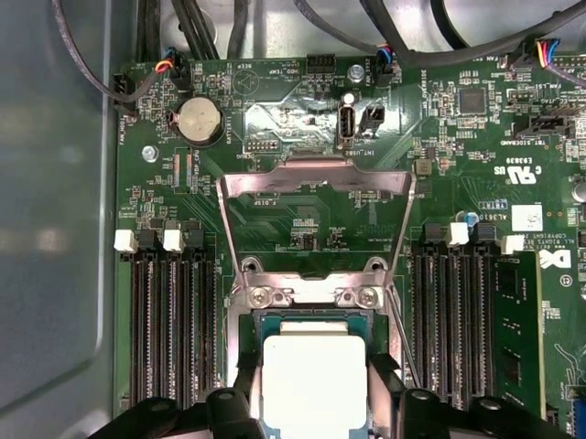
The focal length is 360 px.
measured depth of the motherboard at column 458, row 155 (inches)	6.3
measured distance the motherboard at column 458, row 155 to the spot at pixel column 341, row 207 (inches)	2.2
depth to the spot at pixel column 402, row 50 (inches)	5.6
the spot at pixel column 524, row 242 distance from the spot at pixel column 31, row 34 (inches)	8.1
the spot at pixel column 31, row 34 z distance from camera (inches)	4.7
